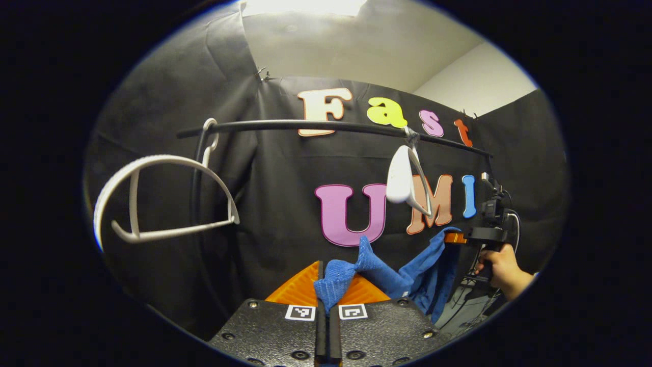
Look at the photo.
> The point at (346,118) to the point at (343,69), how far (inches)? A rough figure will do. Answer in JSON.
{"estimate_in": 53}
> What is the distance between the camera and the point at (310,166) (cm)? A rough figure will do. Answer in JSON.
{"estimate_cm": 63}
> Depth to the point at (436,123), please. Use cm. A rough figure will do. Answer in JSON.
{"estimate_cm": 77}
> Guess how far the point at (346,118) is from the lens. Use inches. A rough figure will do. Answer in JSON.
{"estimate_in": 27}
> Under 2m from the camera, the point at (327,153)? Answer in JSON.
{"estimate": true}
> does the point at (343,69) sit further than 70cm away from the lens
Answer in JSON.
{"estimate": true}
